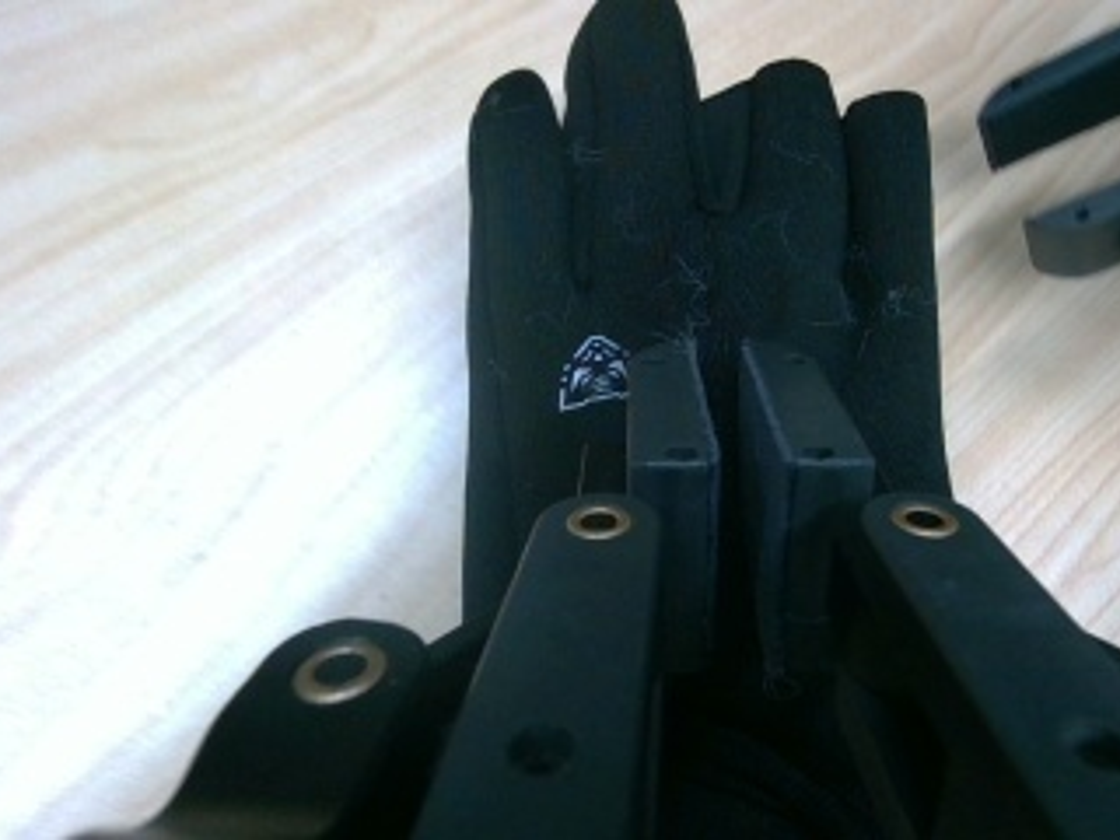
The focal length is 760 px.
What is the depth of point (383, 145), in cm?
19.9
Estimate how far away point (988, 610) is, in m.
0.06
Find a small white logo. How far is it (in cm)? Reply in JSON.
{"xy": [593, 372], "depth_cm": 13.0}
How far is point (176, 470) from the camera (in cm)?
15.8
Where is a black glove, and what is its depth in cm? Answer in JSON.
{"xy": [694, 194], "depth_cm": 13.8}
